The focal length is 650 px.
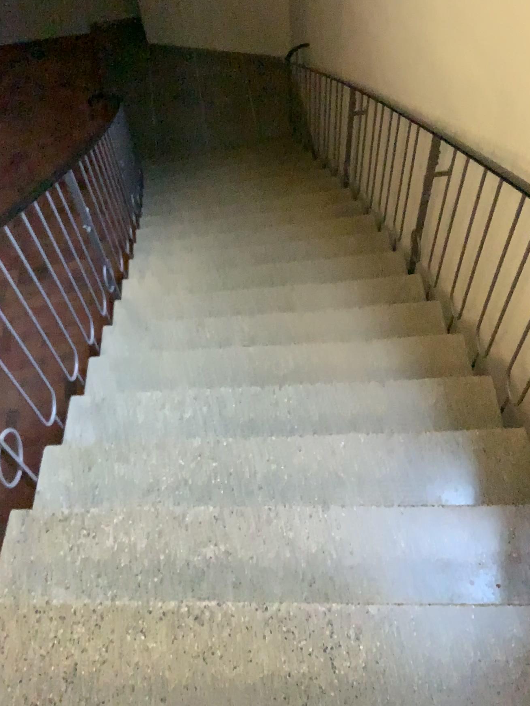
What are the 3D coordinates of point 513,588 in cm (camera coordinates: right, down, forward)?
(64, 60, 169)

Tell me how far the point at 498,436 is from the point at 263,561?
0.93m

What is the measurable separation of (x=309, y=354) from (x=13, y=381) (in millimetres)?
1246

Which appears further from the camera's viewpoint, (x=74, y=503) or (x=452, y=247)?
(x=452, y=247)

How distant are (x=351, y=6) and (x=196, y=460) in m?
3.59

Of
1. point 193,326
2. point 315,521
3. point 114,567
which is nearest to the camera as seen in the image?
point 114,567

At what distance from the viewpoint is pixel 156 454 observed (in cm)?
223

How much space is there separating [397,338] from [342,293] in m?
0.57

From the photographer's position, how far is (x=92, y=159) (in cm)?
345

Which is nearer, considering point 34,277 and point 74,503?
point 74,503

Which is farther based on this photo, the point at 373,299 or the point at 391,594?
the point at 373,299

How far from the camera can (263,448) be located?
2230 millimetres

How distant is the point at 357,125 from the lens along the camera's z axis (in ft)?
15.0

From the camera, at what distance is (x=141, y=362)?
283cm

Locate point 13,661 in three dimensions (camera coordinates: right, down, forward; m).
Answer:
(-0.59, 0.72, 1.56)

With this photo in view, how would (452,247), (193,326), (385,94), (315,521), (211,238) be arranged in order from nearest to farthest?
(315,521), (452,247), (193,326), (385,94), (211,238)

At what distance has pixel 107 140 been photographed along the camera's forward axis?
3.80 m

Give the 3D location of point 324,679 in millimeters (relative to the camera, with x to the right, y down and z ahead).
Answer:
(134, 737, 1492)

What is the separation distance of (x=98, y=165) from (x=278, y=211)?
5.07 feet

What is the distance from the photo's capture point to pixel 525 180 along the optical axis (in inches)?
90.0

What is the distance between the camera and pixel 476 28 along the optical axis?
2.48m

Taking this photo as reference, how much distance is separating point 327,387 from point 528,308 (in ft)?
2.62

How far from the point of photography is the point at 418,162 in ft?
10.9
